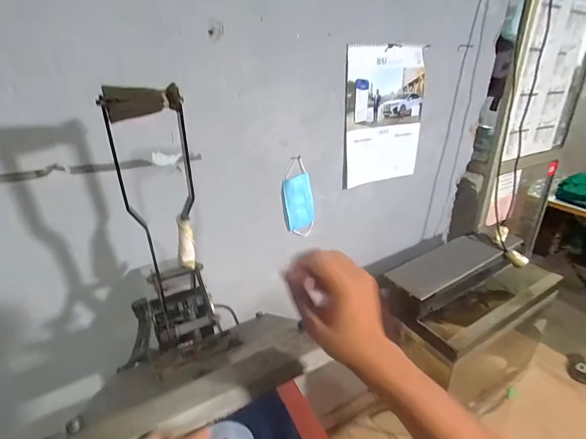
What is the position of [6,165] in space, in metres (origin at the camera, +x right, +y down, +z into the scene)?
(-0.563, -0.107, 0.622)

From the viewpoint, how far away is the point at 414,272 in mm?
1330

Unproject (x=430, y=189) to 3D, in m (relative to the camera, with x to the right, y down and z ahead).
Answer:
(0.572, -0.126, 1.319)

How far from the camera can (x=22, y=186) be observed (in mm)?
643

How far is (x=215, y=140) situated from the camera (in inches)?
33.54

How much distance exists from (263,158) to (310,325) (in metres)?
0.684

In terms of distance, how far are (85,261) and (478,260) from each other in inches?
50.46

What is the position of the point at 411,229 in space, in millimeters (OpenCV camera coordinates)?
(518, 44, 1385)

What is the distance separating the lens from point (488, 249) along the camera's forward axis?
1175 millimetres

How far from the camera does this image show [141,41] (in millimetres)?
715

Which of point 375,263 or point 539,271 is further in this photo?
point 375,263

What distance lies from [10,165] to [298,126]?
66.7 cm

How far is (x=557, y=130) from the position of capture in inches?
56.64

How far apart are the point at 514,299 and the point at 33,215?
1.593 m

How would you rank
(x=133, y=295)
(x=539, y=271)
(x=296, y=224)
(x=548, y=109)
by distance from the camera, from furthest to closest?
(x=548, y=109) > (x=539, y=271) > (x=296, y=224) > (x=133, y=295)

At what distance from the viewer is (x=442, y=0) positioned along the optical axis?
109.3 centimetres

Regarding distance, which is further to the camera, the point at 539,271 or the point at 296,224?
the point at 539,271

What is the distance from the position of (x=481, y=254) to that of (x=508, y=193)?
262mm

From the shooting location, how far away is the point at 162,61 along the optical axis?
2.439 ft

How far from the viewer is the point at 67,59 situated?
2.203ft

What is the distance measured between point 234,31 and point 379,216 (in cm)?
91.1

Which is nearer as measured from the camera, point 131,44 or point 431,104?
point 131,44

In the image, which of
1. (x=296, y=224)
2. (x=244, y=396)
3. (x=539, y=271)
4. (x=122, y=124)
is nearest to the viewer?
(x=244, y=396)
